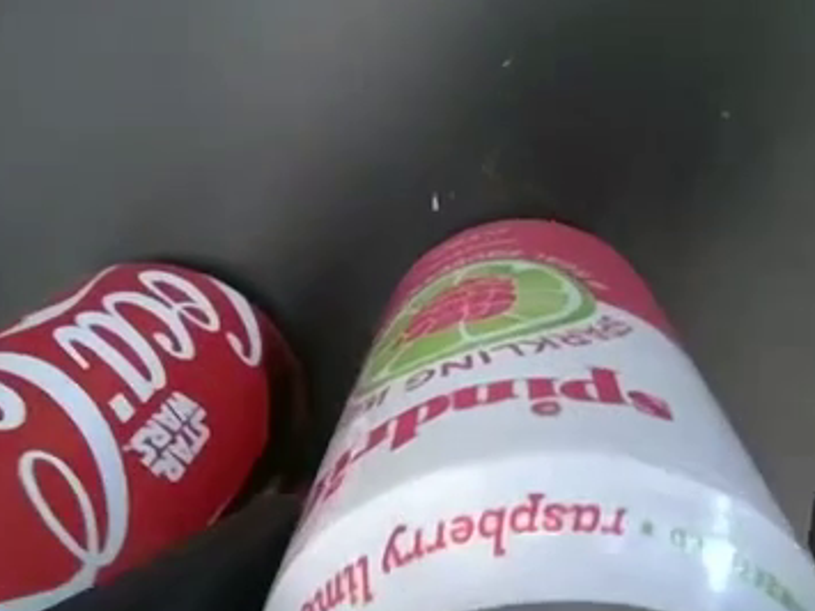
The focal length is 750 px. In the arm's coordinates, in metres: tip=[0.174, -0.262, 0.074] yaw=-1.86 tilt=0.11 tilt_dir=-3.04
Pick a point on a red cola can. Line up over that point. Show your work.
Red cola can: at (3, 472)
Going straight down, the gripper lands at: (557, 530)
Gap right in the picture ≈ -0.073 m
Gap up in the picture ≈ 0.015 m
Picture right, in the arm's axes = (cos(yaw), sin(yaw)) = (cos(-1.86), sin(-1.86)) = (-0.285, -0.958)
Picture up, in the arm's axes = (-sin(yaw), cos(yaw)) = (0.958, -0.285)
Move = gap right × picture right + gap up × picture up = -0.073 × (-0.285, -0.958) + 0.015 × (0.958, -0.285) = (0.035, 0.066) m
Target = tip + move = (0.174, -0.262) + (0.035, 0.066) = (0.209, -0.196) m
Distance to move = √(0.035² + 0.066²) = 0.075 m
Lined up to begin with (within 0.02 m)? 0.075 ≥ 0.02, so no
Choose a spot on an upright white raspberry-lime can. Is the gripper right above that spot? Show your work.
Upright white raspberry-lime can: at (540, 531)
Going straight down, the gripper lands at: (557, 530)
Gap right in the picture ≈ -0.006 m
Gap up in the picture ≈ 0.025 m
Picture right, in the arm's axes = (cos(yaw), sin(yaw)) = (cos(-1.86), sin(-1.86)) = (-0.285, -0.958)
Picture up, in the arm's axes = (-sin(yaw), cos(yaw)) = (0.958, -0.285)
Move = gap right × picture right + gap up × picture up = -0.006 × (-0.285, -0.958) + 0.025 × (0.958, -0.285) = (0.026, -0.001) m
Target = tip + move = (0.174, -0.262) + (0.026, -0.001) = (0.200, -0.263) m
Distance to move = √(0.026² + (-0.001)²) = 0.026 m
Lined up (within 0.02 m)? 0.026 ≥ 0.02, so no
